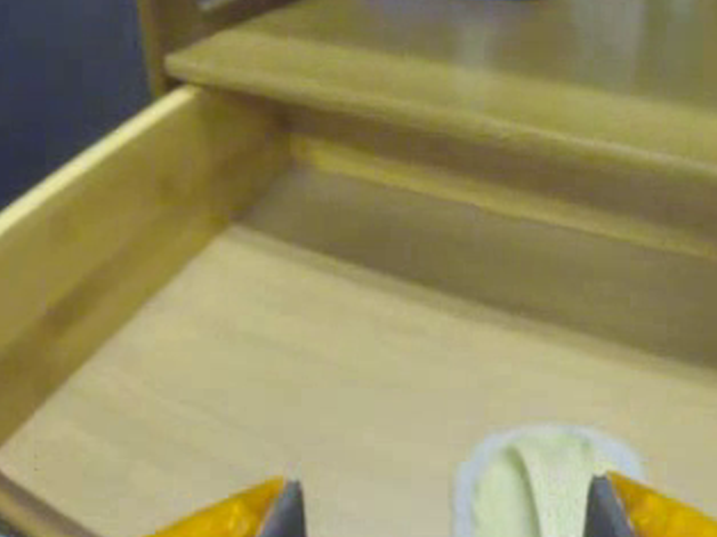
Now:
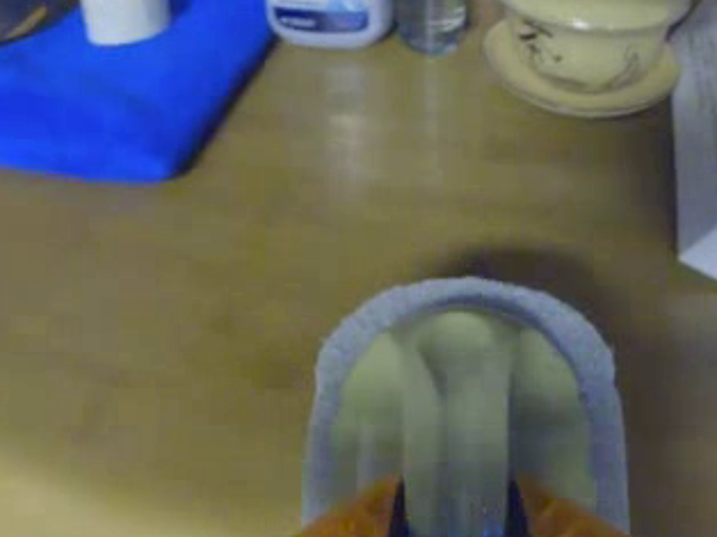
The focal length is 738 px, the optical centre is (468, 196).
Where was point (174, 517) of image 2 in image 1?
[550, 83]
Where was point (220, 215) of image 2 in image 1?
[566, 9]
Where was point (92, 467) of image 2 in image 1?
[495, 66]
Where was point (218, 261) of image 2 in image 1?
[568, 21]
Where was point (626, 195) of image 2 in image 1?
out of view
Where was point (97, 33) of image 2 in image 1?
out of view
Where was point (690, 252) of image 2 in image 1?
out of view
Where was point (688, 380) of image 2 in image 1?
out of view
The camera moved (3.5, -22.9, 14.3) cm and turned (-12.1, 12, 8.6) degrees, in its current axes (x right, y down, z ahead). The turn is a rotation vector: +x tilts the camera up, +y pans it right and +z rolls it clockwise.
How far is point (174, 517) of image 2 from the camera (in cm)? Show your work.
In image 1: (550, 83)
Lens distortion: too large to triangulate
Depth ~ 17.1 cm
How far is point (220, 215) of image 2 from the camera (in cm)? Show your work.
In image 1: (566, 9)
Lens distortion: too large to triangulate
Depth ~ 25.7 cm
